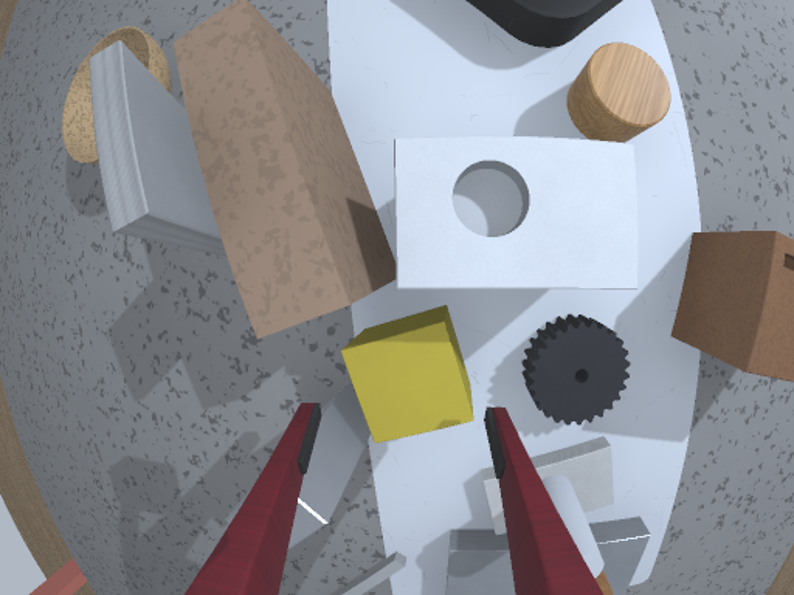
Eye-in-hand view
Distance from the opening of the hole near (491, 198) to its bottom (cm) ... 1.3 centimetres
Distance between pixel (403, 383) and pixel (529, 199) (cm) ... 9.0 centimetres
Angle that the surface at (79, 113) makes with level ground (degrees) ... 76°
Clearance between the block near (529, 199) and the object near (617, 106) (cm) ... 2.7 centimetres
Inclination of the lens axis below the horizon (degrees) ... 79°
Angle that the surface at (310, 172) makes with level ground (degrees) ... 90°
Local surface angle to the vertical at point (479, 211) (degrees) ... 90°
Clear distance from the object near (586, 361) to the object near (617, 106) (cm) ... 9.1 centimetres
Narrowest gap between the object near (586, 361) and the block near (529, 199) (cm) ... 2.2 centimetres
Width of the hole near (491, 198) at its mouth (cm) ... 2.3 centimetres
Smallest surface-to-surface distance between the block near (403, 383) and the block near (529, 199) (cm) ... 1.7 centimetres
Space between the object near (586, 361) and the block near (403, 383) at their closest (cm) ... 2.8 centimetres
